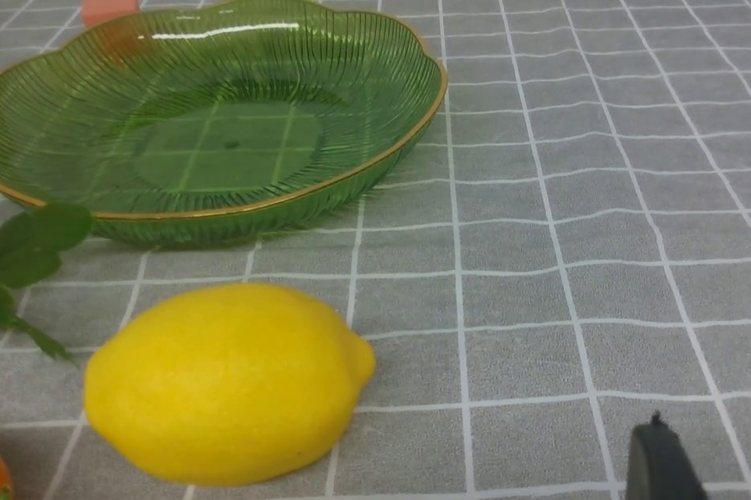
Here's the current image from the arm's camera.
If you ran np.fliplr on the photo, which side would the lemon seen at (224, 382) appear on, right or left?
right

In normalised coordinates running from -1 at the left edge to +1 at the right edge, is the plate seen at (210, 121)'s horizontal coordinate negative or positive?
negative

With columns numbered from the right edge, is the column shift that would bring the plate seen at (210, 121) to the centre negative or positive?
negative

